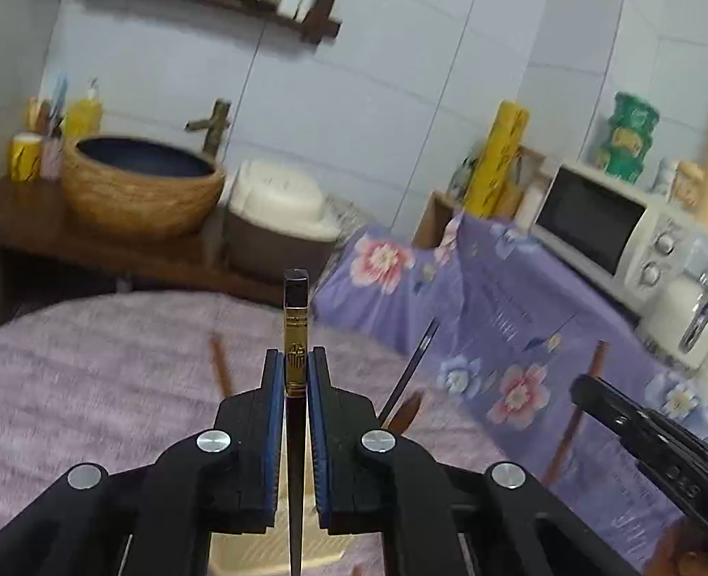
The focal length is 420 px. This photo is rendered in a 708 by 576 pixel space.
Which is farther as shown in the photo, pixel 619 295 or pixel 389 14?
pixel 389 14

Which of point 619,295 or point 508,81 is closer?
point 619,295

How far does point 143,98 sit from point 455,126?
969 millimetres

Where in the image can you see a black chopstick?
(295, 335)

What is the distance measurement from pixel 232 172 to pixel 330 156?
296mm

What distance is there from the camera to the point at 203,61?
951 millimetres

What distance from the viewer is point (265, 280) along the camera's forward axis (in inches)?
32.25

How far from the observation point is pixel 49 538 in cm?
4.6

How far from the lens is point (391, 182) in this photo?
1318mm

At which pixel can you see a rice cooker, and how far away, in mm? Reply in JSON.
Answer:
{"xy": [282, 212], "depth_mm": 742}

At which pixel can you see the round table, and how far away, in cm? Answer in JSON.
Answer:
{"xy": [57, 397], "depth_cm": 37.3}

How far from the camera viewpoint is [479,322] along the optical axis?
41.88 inches

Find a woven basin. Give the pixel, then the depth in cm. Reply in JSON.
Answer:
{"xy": [142, 185], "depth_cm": 68.0}

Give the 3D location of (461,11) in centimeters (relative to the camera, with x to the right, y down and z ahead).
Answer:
(37.6, -85.7, 109.3)

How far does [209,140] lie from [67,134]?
397mm

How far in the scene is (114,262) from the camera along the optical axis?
2.276 ft

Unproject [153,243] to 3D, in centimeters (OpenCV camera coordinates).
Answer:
(-39.9, -8.6, 76.9)

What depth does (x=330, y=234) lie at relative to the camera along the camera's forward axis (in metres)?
0.81

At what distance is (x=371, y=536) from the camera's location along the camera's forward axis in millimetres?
396

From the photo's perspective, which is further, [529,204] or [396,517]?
[529,204]

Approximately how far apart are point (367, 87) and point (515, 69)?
1.862 ft

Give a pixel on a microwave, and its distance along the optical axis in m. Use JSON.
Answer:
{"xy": [610, 226], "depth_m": 0.854}
